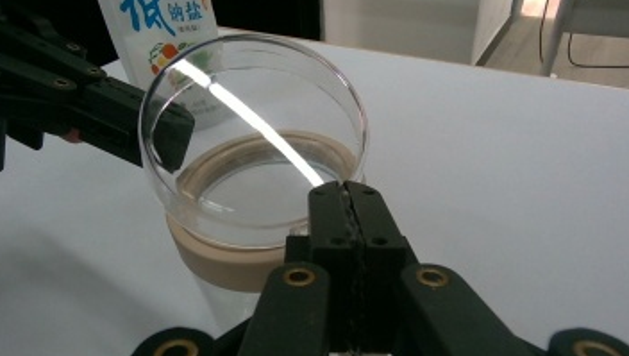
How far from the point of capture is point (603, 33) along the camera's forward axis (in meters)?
1.432

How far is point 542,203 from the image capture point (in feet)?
0.863

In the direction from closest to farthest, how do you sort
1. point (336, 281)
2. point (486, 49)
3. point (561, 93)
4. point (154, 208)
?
point (336, 281) < point (154, 208) < point (561, 93) < point (486, 49)

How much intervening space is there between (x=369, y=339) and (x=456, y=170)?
0.785 ft

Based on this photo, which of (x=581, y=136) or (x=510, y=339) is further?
(x=581, y=136)

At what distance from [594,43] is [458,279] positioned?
2478 mm

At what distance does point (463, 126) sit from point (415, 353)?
0.306 metres

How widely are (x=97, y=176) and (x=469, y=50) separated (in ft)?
5.527

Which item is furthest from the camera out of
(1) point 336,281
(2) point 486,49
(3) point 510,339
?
(2) point 486,49

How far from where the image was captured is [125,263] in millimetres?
254

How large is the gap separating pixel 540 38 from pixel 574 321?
7.387ft

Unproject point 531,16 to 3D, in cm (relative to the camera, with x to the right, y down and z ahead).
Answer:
(127.6, -94.5, 232.1)

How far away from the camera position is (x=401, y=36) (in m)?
1.760

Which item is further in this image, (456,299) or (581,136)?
(581,136)

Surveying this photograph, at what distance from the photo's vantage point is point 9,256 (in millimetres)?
267

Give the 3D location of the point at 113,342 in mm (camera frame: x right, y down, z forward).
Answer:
(-112, 91, 210)

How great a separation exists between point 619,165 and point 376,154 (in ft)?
0.576

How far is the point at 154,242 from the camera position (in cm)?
26.7

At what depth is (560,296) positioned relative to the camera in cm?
20.8

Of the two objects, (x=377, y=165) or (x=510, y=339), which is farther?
(x=377, y=165)

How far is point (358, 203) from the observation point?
0.323 ft

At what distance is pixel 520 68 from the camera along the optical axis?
183.4cm

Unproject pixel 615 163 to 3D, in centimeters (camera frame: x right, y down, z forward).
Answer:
(22.1, -1.0, 28.7)
